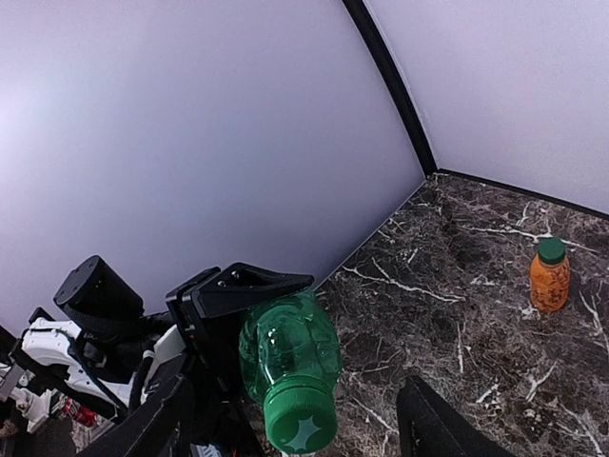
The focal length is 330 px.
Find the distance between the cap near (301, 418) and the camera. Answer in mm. about 113 mm
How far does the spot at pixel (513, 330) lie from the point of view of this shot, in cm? about 40 cm
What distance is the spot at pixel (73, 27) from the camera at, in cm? about 38 cm
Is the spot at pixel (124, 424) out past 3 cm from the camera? yep
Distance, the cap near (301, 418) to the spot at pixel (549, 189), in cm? about 68 cm
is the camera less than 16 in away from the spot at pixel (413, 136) nope
